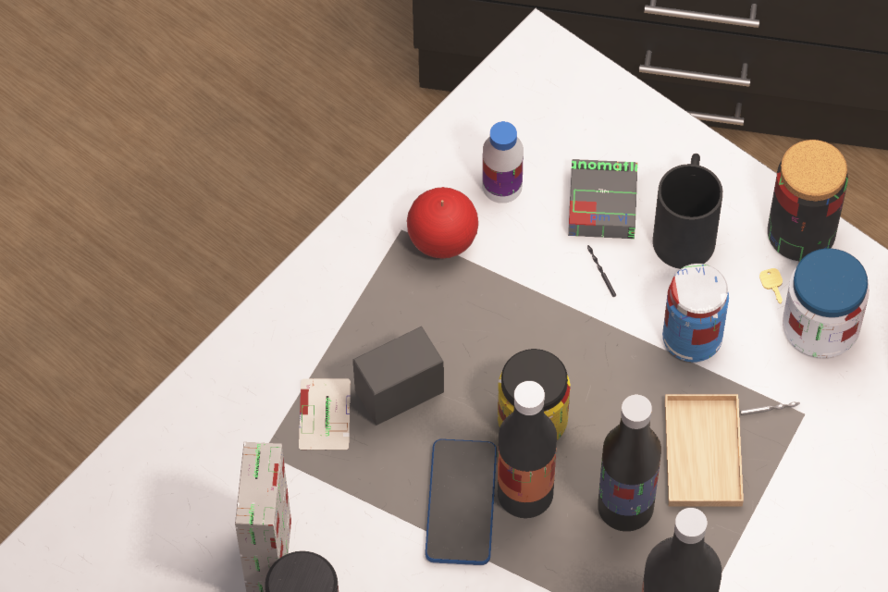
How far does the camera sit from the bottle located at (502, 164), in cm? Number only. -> 323
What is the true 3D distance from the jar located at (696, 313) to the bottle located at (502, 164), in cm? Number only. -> 29
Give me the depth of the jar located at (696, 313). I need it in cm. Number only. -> 310
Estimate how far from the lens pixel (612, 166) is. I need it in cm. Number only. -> 329
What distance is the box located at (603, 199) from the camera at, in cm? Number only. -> 327
